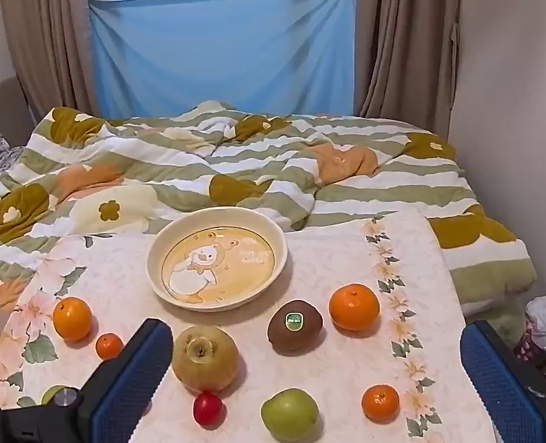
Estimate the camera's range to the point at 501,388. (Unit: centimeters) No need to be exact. The point at 501,388 sits 7 cm from the camera.
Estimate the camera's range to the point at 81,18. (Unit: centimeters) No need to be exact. The point at 81,18 sits 119 cm from the camera.
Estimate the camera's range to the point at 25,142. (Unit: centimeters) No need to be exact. The point at 25,142 sits 141 cm from the camera.
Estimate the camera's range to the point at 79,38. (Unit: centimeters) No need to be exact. The point at 79,38 sits 124 cm from the camera.
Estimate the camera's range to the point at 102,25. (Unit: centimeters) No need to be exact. The point at 102,25 sits 138 cm from the camera.
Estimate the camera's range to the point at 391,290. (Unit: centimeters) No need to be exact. The point at 391,290 sits 43 cm from the camera.
